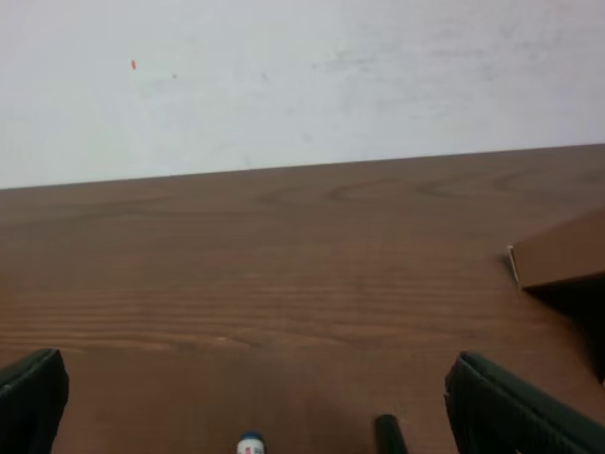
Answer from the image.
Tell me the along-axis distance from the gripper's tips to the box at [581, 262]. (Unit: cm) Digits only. 15.9
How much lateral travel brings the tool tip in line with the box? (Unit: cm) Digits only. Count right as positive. 21.7
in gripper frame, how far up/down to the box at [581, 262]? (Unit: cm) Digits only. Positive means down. 6.6
